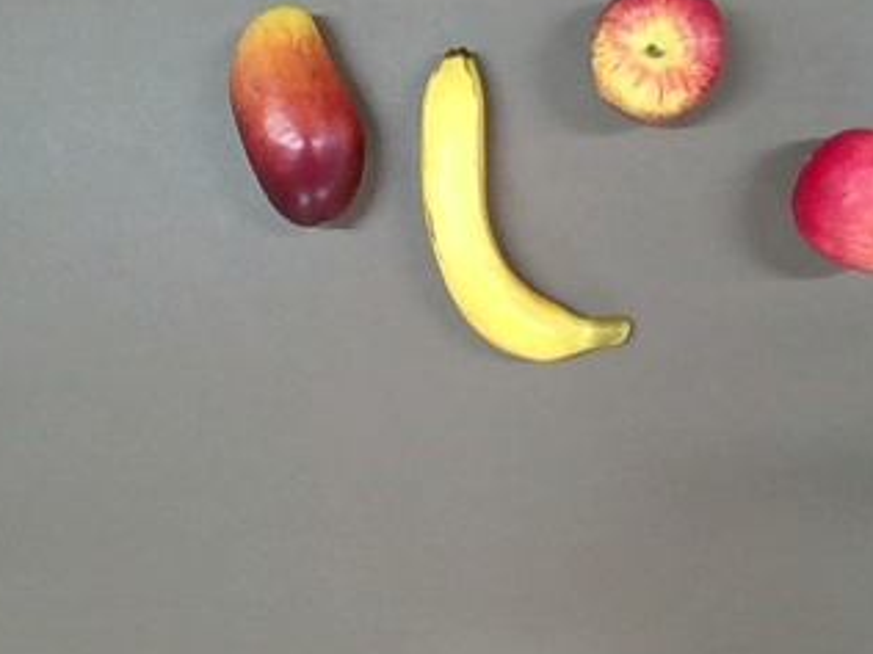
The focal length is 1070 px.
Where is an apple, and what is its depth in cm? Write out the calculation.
Location: (658, 31)
Opposite edges: (592, 52), (722, 52)
Span in the image = 722 - 592 = 130 px
Real span ≈ 6.7 cm
Depth = focal length · real span / span in the image = 1070 · 6.7 / 130 = 55.1 cm
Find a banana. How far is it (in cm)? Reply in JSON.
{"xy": [517, 315], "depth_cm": 61.6}
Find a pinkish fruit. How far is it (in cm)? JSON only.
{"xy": [871, 191], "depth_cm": 54.8}
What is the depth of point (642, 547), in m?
0.669
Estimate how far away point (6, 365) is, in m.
0.686
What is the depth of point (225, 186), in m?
0.652
